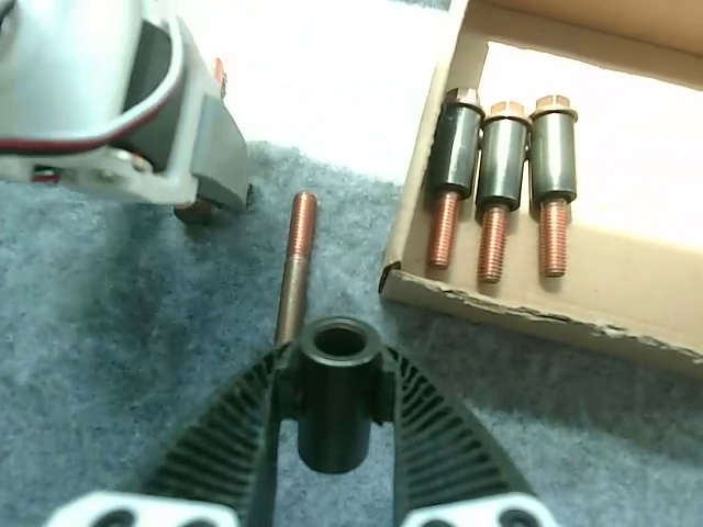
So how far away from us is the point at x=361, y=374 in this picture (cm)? 11.4
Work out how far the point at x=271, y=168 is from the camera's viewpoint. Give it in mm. 210
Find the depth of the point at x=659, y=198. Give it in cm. 21.5
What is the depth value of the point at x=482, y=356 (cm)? 19.4
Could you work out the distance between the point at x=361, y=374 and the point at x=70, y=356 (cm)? 13.0
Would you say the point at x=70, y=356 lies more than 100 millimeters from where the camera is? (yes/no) yes
